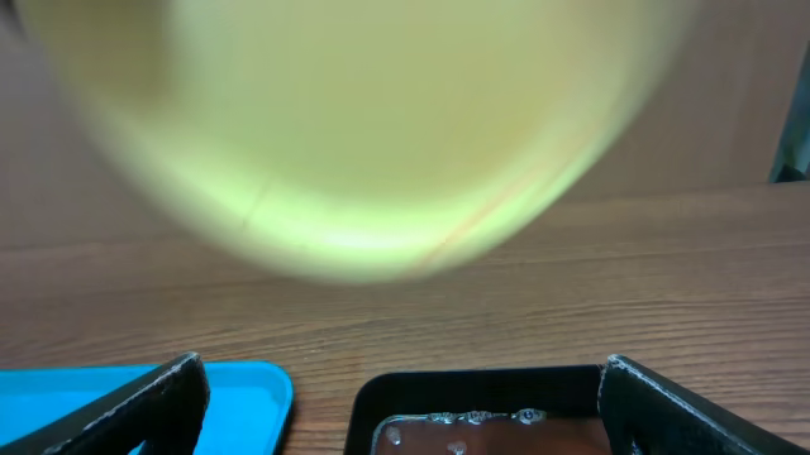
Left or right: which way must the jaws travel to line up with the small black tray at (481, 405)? right
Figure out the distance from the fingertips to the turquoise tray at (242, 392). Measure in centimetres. 29.6 cm
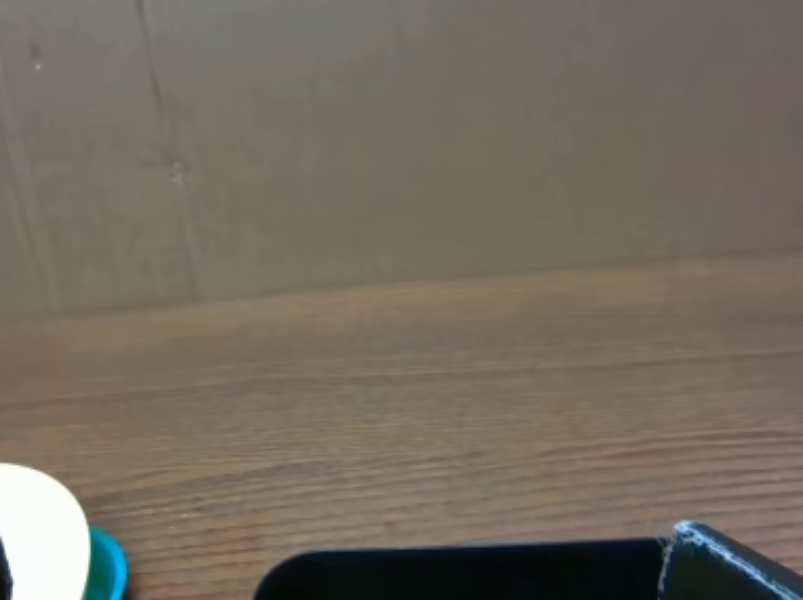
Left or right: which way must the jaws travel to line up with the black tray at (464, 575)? right
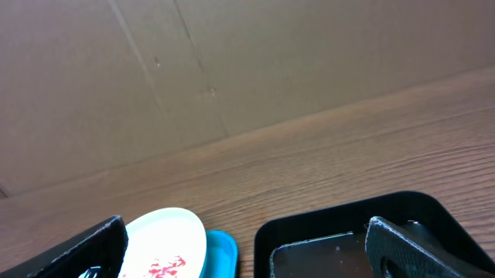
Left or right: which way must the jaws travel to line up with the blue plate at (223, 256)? left
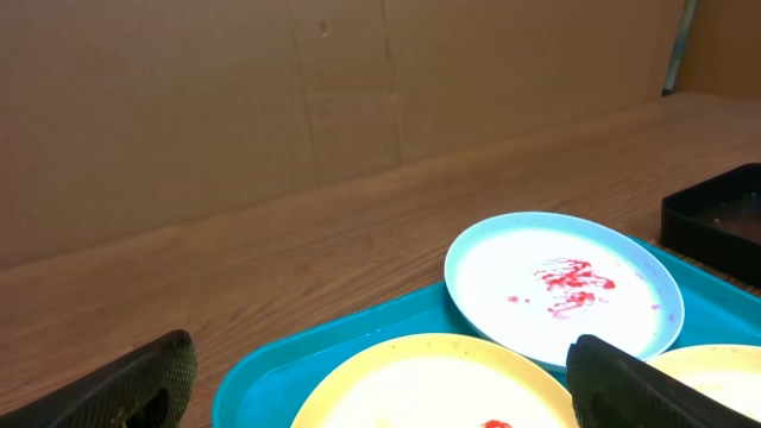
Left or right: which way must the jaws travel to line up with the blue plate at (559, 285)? right
